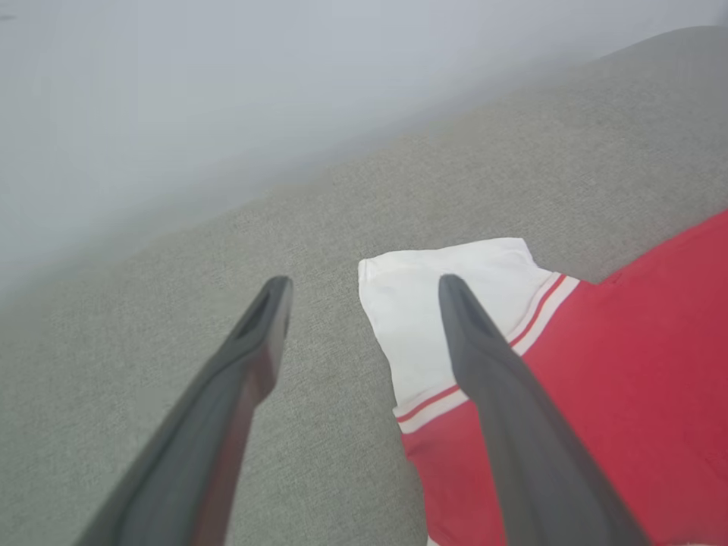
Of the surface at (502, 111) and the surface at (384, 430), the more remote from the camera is the surface at (502, 111).
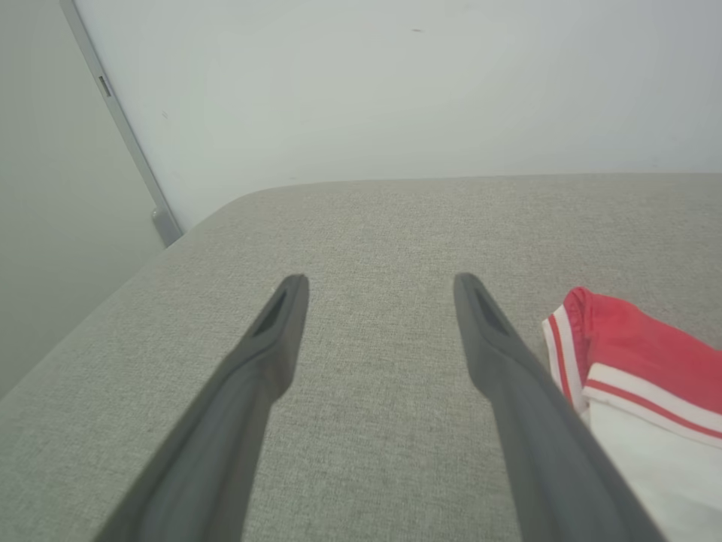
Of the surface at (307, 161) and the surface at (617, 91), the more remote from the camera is the surface at (307, 161).
